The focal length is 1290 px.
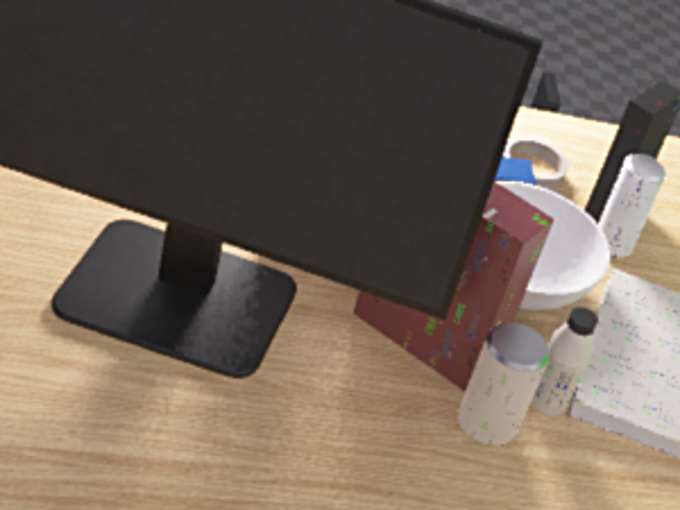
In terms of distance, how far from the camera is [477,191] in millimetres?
1212

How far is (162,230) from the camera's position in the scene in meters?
1.47

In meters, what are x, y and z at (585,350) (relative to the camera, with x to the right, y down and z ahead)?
(0.255, 0.100, 1.327)

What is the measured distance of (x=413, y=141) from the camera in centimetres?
119.9

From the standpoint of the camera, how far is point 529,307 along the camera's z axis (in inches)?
57.27

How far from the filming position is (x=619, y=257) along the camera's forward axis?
1.61m

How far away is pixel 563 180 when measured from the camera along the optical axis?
1.70 metres

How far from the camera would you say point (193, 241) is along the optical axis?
4.478 ft

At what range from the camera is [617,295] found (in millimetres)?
1522

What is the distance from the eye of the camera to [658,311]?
1.51 metres

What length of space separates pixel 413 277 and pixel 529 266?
0.392 ft

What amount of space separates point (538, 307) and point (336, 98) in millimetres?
399

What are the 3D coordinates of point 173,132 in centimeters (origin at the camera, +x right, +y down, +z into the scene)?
(-15.8, -11.8, 127.4)

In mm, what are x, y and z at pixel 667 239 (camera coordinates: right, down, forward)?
(431, -20, 1667)
